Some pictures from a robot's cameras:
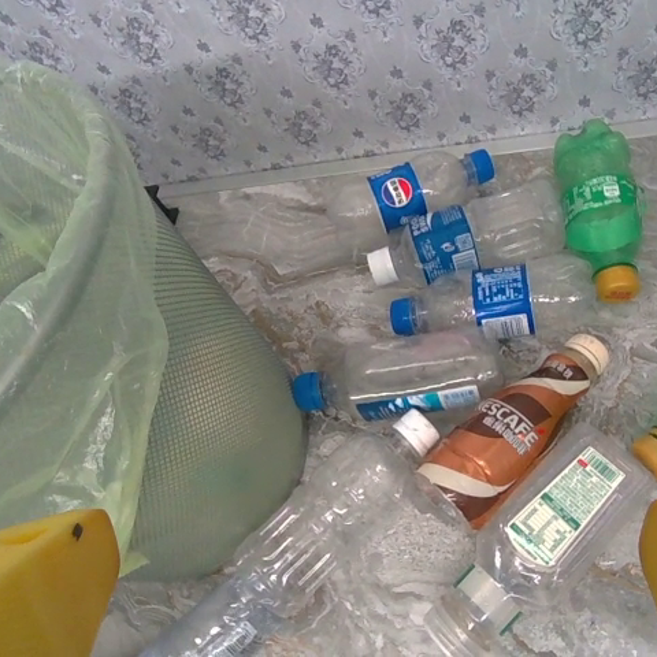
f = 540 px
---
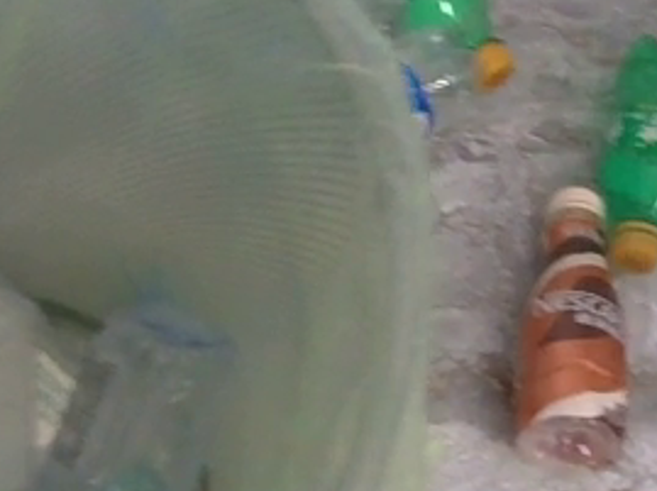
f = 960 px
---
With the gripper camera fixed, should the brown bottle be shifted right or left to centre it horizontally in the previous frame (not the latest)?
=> left
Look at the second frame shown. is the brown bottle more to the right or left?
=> right
